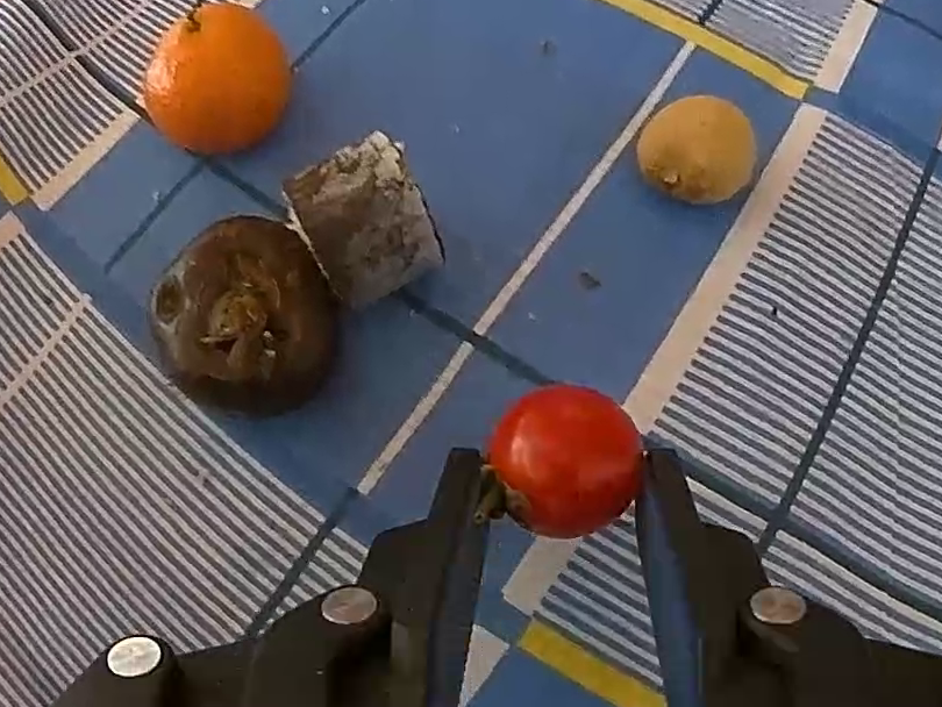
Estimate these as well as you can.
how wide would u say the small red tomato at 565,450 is ~2.3 cm
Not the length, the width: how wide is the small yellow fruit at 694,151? ~2.8 cm
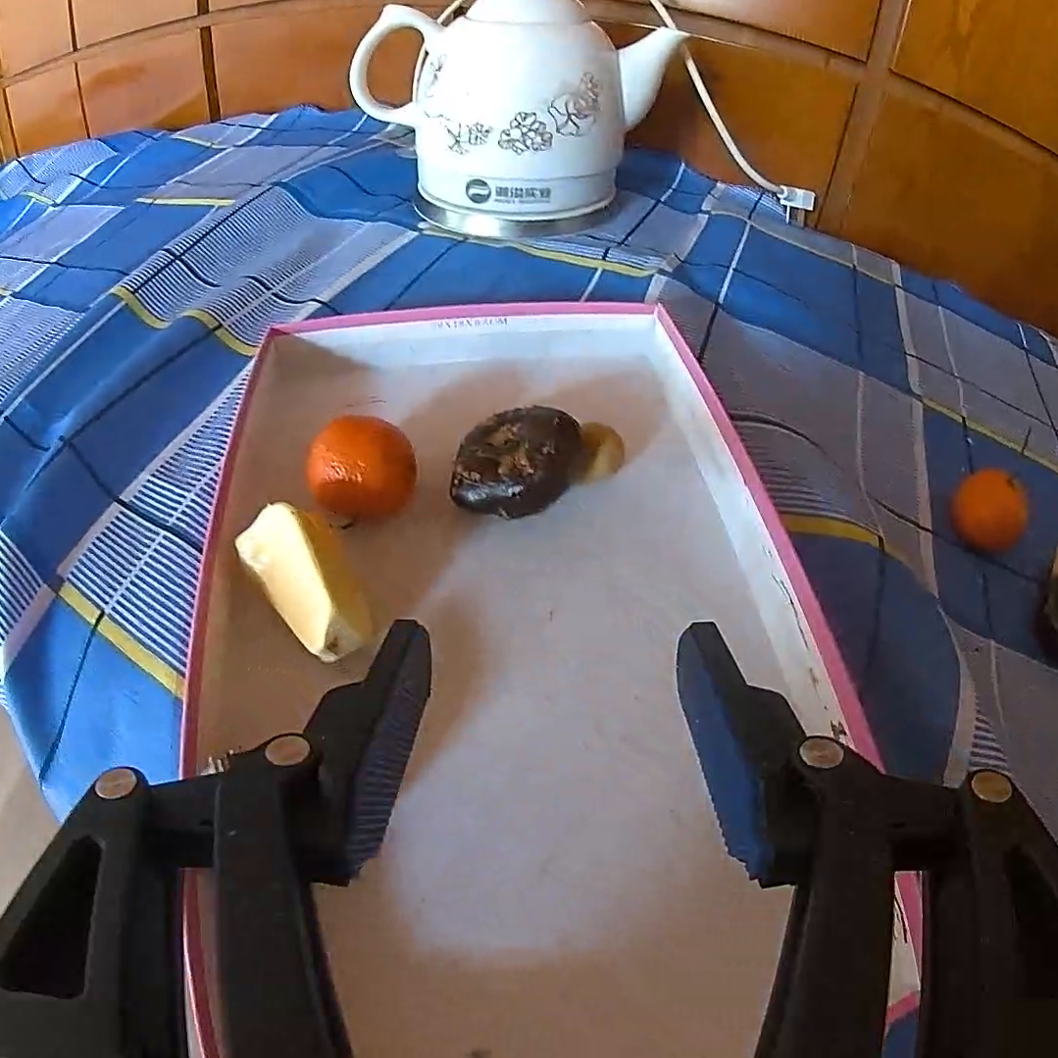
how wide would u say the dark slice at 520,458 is ~4.4 cm
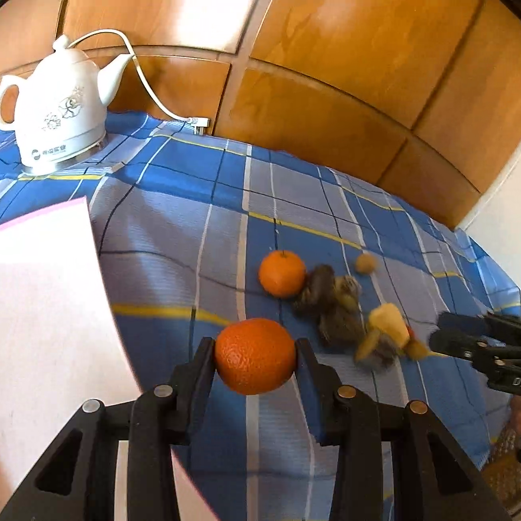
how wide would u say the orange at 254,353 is ~3.5 cm
